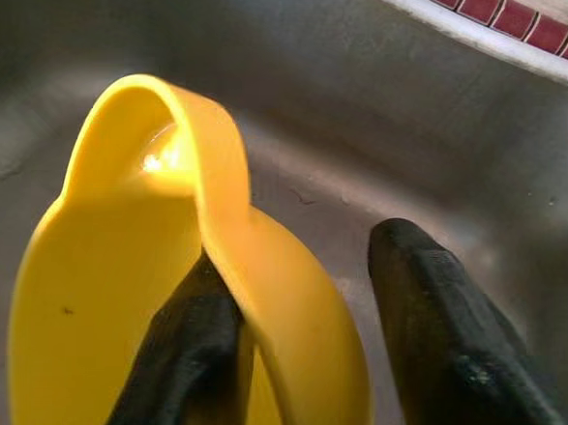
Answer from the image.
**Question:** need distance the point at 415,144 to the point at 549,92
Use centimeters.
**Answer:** 7.6 cm

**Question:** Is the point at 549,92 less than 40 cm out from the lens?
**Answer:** yes

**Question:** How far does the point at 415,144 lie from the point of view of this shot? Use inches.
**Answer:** 9.9 in

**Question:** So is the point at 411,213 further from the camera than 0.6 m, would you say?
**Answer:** no

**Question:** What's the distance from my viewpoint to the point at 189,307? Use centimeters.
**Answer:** 6.3 cm

